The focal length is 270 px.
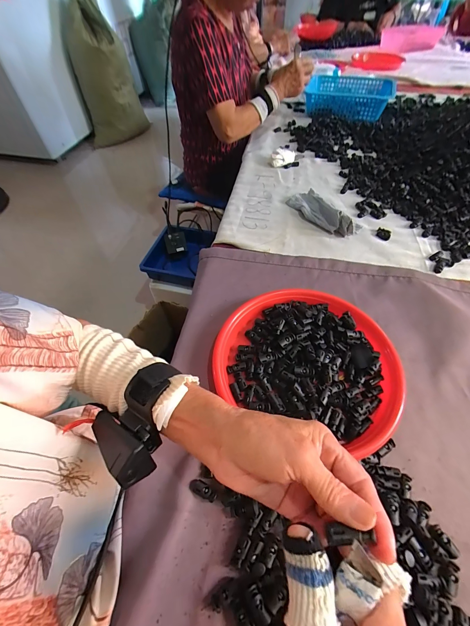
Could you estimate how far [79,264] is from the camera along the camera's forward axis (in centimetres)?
175.5

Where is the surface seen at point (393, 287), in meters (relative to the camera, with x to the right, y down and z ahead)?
(0.286, -0.046, 0.481)

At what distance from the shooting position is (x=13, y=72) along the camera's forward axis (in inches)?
59.93

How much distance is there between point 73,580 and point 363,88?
4.777 feet

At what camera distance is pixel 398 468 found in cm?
32.2

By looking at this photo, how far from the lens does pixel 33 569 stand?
7.81 inches

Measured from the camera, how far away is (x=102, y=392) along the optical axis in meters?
0.262

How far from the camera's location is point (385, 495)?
0.938 feet

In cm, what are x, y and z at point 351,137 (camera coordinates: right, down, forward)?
(37.7, -56.6, 86.1)

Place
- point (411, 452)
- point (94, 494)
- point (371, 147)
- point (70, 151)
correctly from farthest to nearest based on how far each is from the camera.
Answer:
point (70, 151) → point (371, 147) → point (411, 452) → point (94, 494)

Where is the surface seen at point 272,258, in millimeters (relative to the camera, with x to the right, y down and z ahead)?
(76, -109, 534)

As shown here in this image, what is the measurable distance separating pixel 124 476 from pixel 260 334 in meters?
0.265

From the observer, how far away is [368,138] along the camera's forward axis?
32.93 inches

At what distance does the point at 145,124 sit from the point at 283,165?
185.2 centimetres

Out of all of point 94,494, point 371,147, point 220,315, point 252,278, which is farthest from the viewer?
point 371,147

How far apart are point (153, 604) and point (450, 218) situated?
31.73 inches

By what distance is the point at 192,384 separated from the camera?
24.0 cm

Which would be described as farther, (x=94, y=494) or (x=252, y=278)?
(x=252, y=278)

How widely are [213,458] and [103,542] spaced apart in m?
0.194

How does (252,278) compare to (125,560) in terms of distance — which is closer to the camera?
(125,560)

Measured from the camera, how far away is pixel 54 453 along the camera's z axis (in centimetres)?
22.3

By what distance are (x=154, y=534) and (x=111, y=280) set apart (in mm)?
1776
